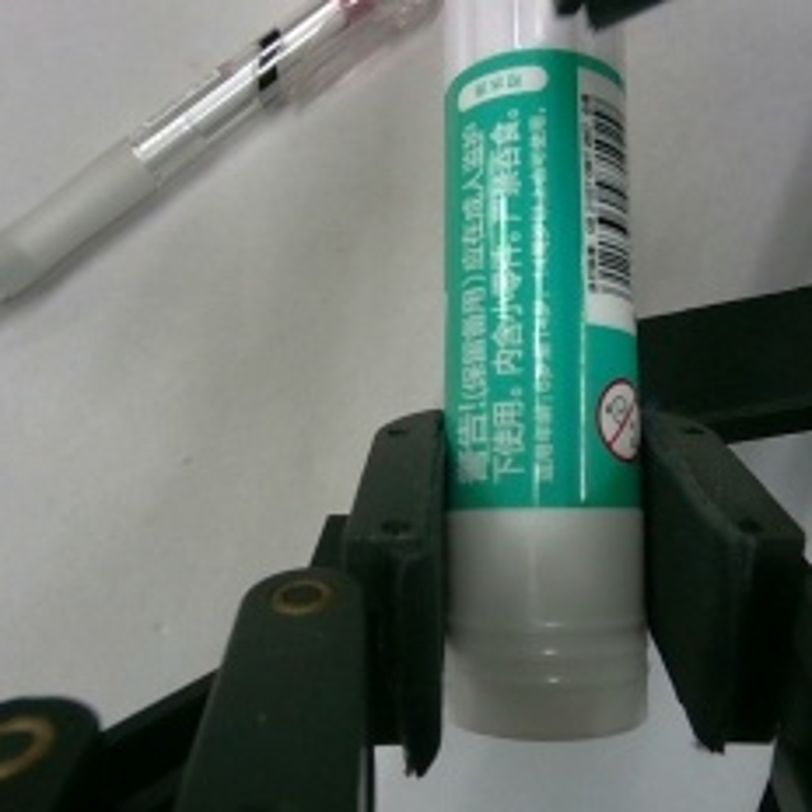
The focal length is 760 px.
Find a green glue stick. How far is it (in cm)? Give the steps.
Position in the image: (540, 376)
Edge pixels: (446, 371), (638, 371)
Apparent size = 638 − 446 = 192 px
Real size ≈ 2.1 cm
Distance = focal length × real size / apparent size = 760 × 2.1 / 192 = 8.3 cm
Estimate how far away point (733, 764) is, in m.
0.166
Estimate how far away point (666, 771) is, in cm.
16.4
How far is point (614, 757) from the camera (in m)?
0.163
